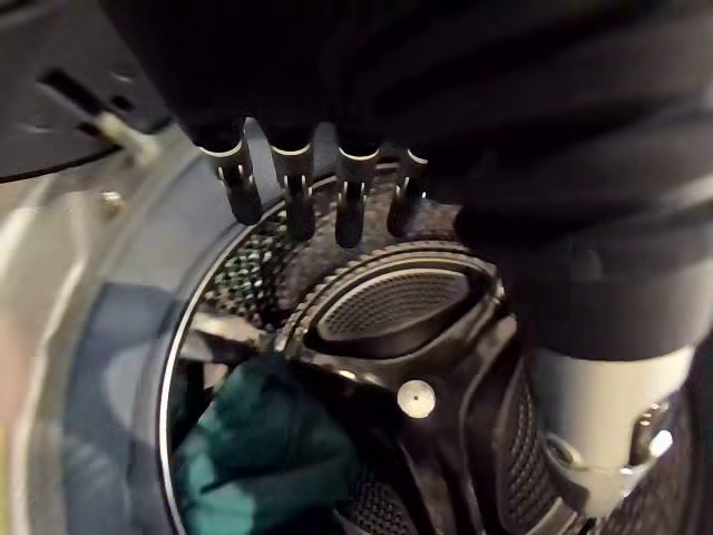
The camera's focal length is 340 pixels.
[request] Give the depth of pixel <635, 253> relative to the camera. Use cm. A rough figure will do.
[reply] 6 cm.
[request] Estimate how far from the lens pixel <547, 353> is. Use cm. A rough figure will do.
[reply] 10 cm.
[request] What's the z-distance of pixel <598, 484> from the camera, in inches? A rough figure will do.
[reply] 4 in.
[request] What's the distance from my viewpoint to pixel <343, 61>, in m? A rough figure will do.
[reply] 0.07 m.
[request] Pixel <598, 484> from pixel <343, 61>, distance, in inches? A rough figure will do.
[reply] 5 in.
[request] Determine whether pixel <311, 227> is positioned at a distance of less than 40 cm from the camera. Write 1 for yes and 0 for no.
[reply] 1
